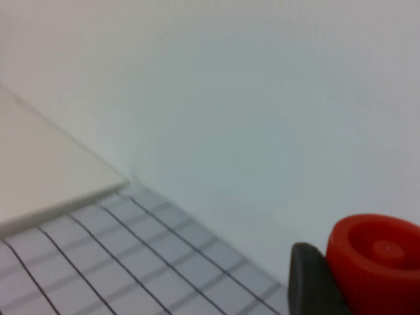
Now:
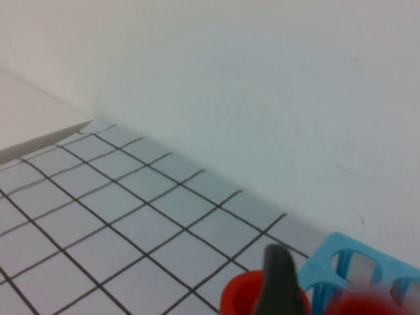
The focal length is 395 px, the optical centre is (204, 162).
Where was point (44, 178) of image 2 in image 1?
[89, 236]
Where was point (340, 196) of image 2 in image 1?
hidden
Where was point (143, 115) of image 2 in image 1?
[171, 187]
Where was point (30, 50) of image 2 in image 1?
[80, 115]
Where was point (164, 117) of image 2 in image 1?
[189, 192]
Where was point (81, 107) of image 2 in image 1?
[119, 169]
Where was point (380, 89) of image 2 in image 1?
hidden
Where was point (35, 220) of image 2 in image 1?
[84, 275]
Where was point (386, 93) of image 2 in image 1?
hidden
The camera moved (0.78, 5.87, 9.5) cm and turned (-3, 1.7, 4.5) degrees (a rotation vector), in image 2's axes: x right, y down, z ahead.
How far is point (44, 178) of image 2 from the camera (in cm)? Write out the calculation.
Match in image 1: (89, 236)
Lens distortion: small
Without the rotation = (89, 236) rotated by (3, -1.7, -4.5) degrees = (83, 225)
Shift in y = 225 - 178 = 47 px
Pixels from centre = 225 - 162 = 63 px
Depth = (focal length * move down - pixels from centre * move ahead) / shift = (395 * 5.87 - 63 * 9.5) / 47 = (2318.65 - 598.5) / 47 = 1720.15 / 47 = 36.6 cm
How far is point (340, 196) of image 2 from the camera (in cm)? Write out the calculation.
Match in image 1: hidden, so can't triangulate
Depth ≈ 28.0 cm
